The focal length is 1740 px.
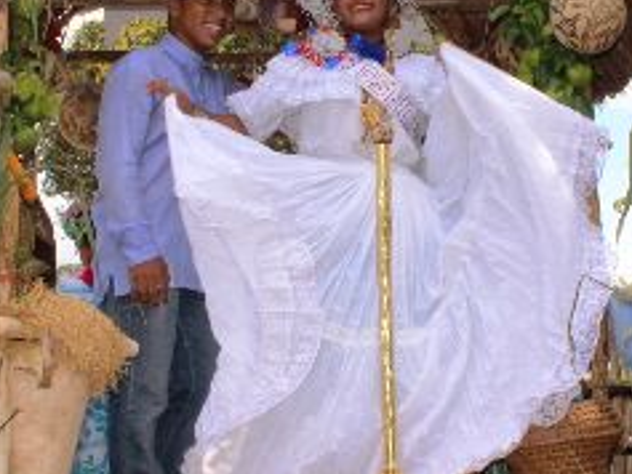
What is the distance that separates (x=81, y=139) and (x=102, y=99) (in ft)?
1.82

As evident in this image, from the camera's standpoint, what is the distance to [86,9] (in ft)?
21.2

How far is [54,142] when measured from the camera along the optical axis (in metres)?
6.62

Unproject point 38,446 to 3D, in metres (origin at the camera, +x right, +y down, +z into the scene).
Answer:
(-0.66, 0.50, 4.25)

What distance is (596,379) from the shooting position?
5584 mm

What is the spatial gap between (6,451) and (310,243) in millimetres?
1262

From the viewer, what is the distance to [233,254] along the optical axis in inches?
200

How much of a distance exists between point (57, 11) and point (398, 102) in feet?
4.44

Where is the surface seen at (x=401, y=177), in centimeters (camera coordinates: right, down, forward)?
(26, -18, 536)

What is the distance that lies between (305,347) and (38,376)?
96 centimetres

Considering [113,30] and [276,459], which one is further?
[113,30]

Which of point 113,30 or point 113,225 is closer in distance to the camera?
point 113,225

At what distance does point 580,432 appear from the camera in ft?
16.6

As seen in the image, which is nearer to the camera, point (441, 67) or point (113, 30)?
point (441, 67)

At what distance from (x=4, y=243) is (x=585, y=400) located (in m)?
1.99

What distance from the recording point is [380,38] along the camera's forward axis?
572 cm

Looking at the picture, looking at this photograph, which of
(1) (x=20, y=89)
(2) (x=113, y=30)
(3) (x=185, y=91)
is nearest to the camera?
(1) (x=20, y=89)

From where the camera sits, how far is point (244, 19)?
6.74 meters

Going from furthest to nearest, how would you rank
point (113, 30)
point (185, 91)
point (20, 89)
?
point (113, 30), point (185, 91), point (20, 89)

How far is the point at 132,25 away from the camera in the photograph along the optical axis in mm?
7001

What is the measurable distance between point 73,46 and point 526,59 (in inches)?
82.9

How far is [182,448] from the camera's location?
5.46 m

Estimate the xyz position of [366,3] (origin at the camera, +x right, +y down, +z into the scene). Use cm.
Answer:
(16, -76, 563)
